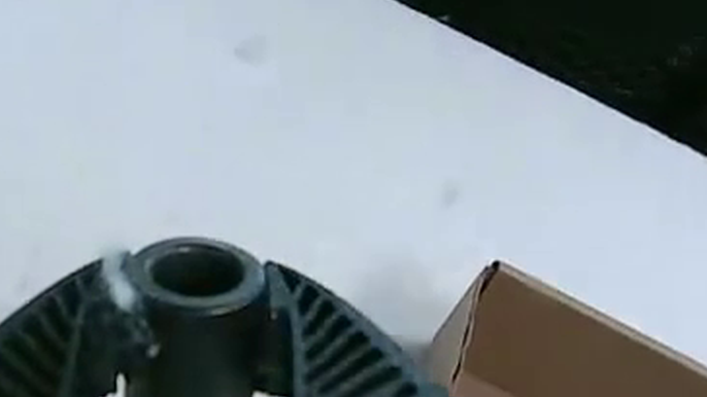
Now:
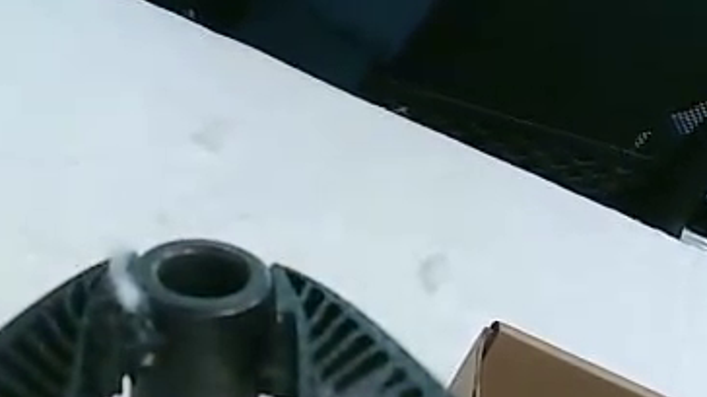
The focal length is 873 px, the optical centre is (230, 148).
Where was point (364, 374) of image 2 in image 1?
on the gripper
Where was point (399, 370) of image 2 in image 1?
on the gripper
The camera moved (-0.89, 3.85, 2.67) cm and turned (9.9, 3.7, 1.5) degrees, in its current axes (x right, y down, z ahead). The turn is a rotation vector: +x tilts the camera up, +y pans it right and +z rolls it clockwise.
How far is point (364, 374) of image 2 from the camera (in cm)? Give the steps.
Match in image 1: it moves with the camera, so can't triangulate
Depth ≈ 10.5 cm
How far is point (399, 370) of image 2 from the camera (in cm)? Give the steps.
Match in image 1: it moves with the camera, so can't triangulate
Depth ≈ 10.6 cm
